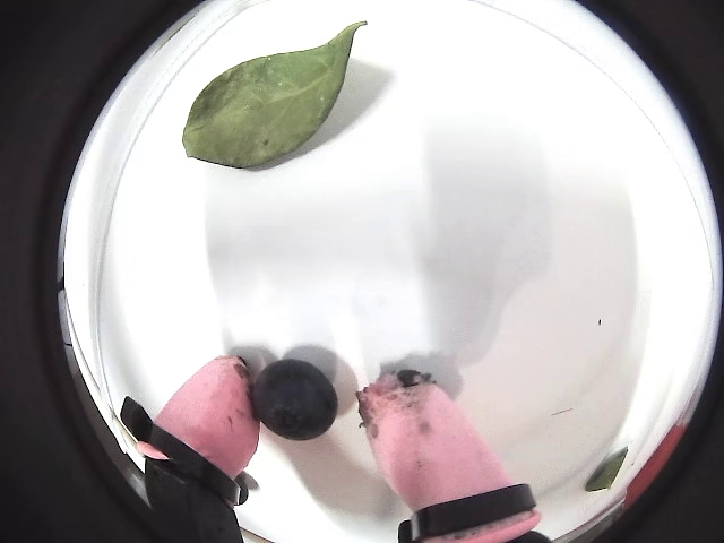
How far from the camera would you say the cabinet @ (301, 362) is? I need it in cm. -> not in frame
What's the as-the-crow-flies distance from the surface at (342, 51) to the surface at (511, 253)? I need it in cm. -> 8.3
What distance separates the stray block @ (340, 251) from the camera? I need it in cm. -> stray block not found
